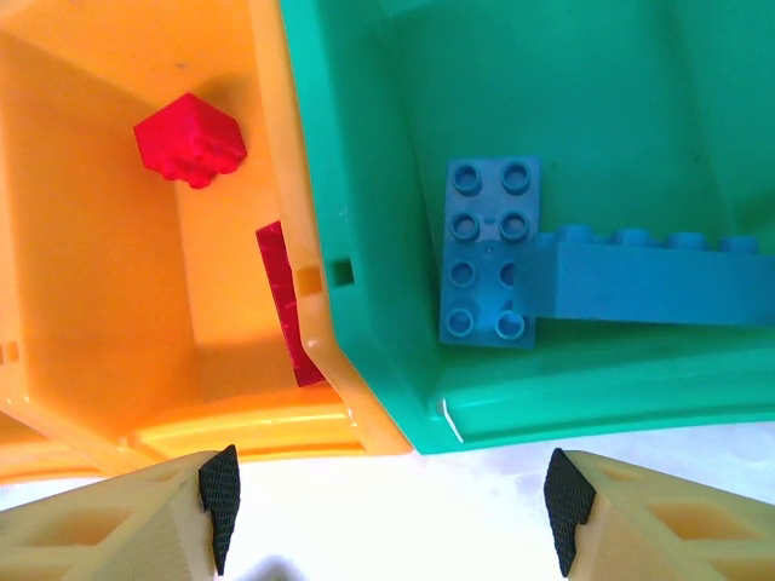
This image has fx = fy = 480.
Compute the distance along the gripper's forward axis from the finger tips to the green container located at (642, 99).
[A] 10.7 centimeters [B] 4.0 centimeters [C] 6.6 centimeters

[A]

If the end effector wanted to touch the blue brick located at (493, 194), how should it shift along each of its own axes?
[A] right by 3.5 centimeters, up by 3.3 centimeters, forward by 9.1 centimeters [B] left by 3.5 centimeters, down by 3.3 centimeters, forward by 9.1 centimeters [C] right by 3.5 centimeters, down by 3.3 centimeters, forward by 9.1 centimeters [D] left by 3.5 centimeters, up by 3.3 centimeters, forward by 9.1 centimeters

[A]

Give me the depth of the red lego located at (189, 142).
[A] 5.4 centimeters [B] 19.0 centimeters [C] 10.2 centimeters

[B]

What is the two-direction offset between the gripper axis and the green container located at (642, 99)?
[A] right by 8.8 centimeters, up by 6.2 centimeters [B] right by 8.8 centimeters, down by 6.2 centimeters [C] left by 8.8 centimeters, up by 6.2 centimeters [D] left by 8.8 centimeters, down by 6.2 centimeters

[A]

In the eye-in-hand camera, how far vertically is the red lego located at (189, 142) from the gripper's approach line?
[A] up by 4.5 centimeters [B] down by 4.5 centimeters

[A]

